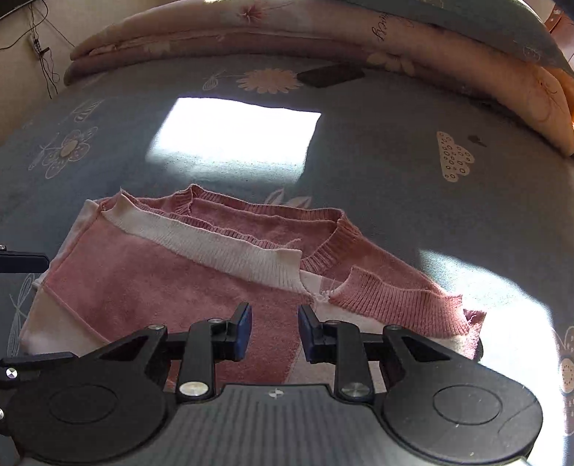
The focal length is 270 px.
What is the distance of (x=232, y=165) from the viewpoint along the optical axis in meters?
0.363

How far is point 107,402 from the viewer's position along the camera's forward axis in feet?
0.138

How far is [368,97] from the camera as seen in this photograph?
1.575 ft

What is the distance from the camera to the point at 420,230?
11.36 inches

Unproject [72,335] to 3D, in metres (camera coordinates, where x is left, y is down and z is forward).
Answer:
(0.228, 0.106, 0.212)

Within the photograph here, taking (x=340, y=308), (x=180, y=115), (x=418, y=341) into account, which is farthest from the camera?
(x=180, y=115)

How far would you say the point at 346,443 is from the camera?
39mm

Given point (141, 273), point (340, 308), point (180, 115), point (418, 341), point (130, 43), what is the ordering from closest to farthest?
point (418, 341), point (340, 308), point (141, 273), point (180, 115), point (130, 43)

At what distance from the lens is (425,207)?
30.8 centimetres

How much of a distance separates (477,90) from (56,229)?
914 millimetres

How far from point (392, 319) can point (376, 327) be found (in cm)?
1.8

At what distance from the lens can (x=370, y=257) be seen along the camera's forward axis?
26.1 cm

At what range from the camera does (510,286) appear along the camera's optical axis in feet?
0.787

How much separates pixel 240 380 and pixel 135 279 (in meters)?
0.146

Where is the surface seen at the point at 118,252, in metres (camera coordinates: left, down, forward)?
(0.188, 0.020, 0.267)

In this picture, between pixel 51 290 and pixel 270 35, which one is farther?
pixel 270 35

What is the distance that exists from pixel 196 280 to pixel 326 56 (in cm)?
64.0

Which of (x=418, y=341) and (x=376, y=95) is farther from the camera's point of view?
(x=376, y=95)

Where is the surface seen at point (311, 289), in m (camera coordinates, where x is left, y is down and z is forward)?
(-0.021, 0.048, 0.234)

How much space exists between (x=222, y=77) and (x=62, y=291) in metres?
0.543

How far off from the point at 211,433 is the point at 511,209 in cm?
44.5

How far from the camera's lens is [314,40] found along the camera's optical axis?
0.574 m
